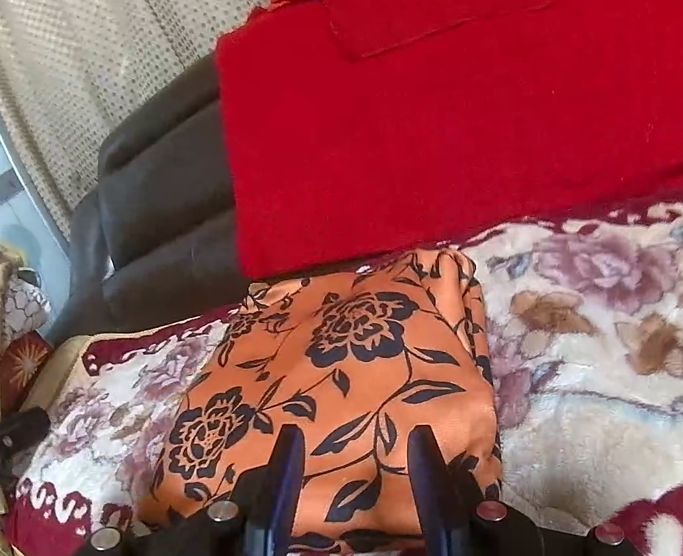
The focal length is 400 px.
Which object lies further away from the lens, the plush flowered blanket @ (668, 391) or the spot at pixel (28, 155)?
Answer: the spot at pixel (28, 155)
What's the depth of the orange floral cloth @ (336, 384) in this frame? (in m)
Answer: 0.220 metres
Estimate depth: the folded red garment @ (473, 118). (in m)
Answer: 0.502 metres
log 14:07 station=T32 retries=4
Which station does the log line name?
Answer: The log line names station T32.
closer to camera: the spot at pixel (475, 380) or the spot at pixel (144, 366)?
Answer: the spot at pixel (475, 380)
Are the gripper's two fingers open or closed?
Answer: Open
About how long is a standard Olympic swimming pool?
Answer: 50 metres
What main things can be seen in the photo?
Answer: Red cloth, orange floral cloth, flowered blanket, dark sofa, patterned curtain, gripper fingers
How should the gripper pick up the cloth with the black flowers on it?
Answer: Pinch a raised fold gently and lift slowly, taking care not to grab the blanket underneath.
